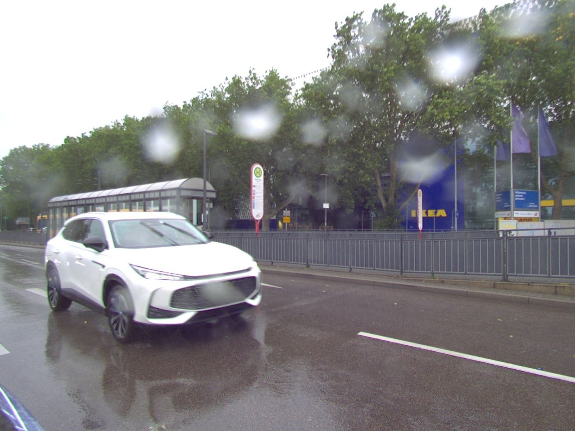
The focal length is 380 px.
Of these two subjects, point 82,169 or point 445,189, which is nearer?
point 445,189

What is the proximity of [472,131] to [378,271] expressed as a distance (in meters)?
24.0

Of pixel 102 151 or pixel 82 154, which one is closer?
pixel 102 151

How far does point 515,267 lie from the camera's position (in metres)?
6.82

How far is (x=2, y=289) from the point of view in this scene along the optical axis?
927cm

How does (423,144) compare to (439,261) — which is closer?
(439,261)

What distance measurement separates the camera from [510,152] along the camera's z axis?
92.7ft

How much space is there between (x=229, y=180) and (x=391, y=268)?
46.2 meters

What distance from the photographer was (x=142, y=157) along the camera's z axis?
54145mm

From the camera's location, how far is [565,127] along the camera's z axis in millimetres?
31548

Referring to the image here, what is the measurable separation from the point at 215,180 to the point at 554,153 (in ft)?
135

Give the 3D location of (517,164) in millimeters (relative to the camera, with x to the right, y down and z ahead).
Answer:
(20903, -4496, 33235)

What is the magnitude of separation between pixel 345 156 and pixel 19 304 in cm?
2628

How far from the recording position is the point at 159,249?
18.7 ft

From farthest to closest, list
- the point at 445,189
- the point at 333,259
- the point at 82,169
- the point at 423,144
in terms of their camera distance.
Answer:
1. the point at 82,169
2. the point at 445,189
3. the point at 423,144
4. the point at 333,259

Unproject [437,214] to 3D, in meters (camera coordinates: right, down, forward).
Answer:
(23.14, -0.10, 57.10)

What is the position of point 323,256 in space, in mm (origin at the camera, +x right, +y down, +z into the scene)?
(958, 1063, 10067)

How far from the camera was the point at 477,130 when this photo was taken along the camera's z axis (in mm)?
27157

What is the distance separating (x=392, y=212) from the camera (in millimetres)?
35202

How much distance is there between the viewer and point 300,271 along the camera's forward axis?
33.0ft

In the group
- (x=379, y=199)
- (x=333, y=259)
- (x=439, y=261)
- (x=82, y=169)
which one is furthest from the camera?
(x=82, y=169)

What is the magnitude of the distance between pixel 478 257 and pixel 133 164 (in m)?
54.6

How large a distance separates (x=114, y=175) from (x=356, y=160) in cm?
3951
